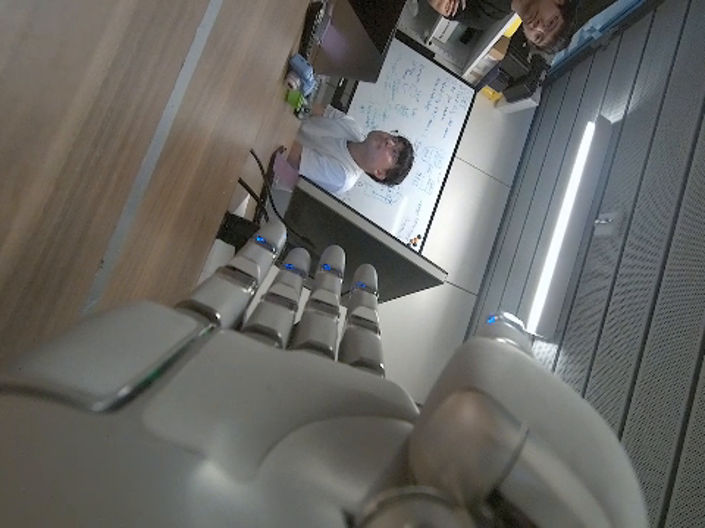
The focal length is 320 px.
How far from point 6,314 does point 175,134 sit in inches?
6.17

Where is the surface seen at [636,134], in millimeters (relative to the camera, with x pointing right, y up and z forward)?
(1500, 634, 1618)

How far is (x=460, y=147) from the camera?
2.56m

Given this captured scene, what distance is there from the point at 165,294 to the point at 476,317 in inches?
94.89

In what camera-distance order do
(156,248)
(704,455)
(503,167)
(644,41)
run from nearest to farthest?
(156,248)
(704,455)
(644,41)
(503,167)

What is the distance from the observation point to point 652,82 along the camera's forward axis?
1.63 metres

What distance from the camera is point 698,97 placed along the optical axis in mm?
1369

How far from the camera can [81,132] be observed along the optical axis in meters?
0.18

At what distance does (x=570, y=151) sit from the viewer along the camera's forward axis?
6.825 feet

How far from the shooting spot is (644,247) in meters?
1.39

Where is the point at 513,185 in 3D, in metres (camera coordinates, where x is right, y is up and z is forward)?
(1.332, 0.599, 2.602)

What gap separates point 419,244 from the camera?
215.1 cm

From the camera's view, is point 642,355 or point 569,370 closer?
point 642,355

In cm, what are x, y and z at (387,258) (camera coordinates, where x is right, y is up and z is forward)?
(7.9, 1.0, 72.5)

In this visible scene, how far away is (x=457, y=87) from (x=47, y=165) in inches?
105.25

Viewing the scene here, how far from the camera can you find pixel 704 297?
1.11 meters

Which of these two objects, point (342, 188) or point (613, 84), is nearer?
point (342, 188)

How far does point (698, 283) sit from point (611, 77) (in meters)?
1.43

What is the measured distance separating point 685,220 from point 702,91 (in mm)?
586

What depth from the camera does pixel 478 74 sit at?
2.38m

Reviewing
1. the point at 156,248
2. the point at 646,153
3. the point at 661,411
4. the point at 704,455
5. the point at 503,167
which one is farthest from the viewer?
the point at 503,167

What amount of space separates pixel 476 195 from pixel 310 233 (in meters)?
2.16

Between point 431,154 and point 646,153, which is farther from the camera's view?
point 431,154
